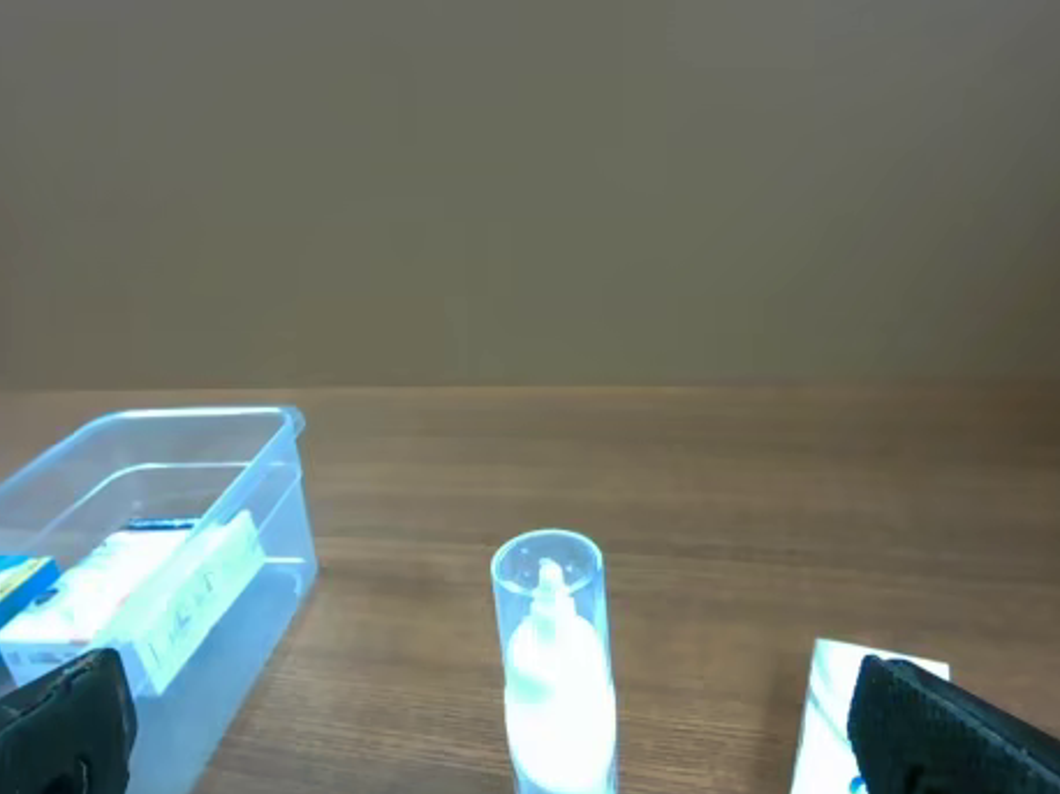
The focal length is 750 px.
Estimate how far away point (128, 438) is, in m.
0.414
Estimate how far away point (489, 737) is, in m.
0.312
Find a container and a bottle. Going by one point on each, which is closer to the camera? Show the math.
Container: pixel (202, 464), depth ≈ 41.9 cm
Bottle: pixel (547, 563), depth ≈ 19.4 cm
Compare the depths: 19.4 < 41.9
Closer: bottle
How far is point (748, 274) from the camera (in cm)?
55.1
